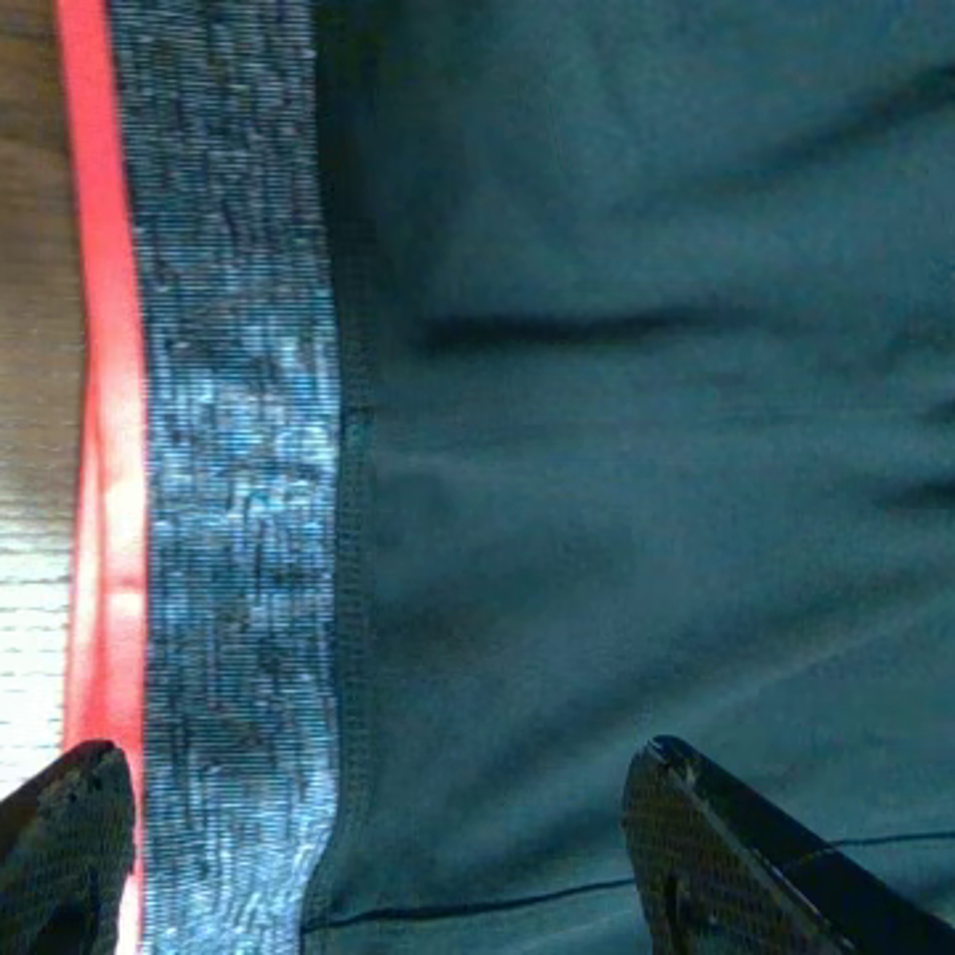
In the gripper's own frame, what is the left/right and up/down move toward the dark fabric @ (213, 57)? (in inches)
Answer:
Left by 1.3 in, up by 2.8 in
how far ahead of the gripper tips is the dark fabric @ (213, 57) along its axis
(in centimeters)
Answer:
11.2 cm
